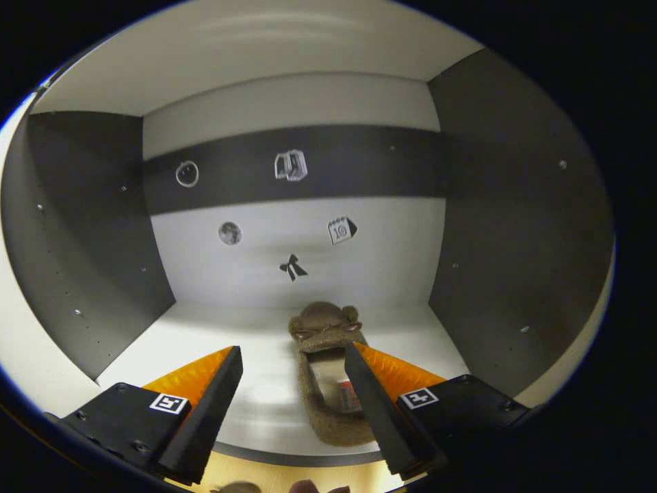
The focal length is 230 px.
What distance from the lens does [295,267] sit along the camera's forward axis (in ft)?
1.132

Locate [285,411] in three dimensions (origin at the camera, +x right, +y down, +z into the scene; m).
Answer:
(-0.034, 0.198, 0.168)

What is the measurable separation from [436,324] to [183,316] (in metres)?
0.446

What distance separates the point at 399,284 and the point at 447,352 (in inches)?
6.19

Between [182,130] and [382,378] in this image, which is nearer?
[382,378]

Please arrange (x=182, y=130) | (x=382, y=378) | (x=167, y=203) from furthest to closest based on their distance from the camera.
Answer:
(x=167, y=203) → (x=182, y=130) → (x=382, y=378)

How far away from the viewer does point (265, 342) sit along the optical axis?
283mm

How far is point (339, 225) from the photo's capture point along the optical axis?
0.324 metres

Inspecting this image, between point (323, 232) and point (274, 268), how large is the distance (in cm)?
10.4

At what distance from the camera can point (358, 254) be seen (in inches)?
13.40

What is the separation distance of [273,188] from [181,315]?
1.028 ft

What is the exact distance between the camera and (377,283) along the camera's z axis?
1.176 feet

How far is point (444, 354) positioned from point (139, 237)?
525mm

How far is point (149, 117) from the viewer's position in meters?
0.233

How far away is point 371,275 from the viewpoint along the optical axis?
35.3cm

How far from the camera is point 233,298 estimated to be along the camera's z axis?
364 millimetres

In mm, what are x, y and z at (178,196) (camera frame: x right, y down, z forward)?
(-244, -98, 294)

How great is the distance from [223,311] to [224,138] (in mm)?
340

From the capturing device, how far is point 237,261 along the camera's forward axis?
0.339 metres

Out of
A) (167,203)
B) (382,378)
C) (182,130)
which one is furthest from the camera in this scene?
(167,203)

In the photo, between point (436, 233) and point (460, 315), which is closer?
point (460, 315)

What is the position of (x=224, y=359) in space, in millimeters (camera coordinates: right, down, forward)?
(-60, 79, 106)
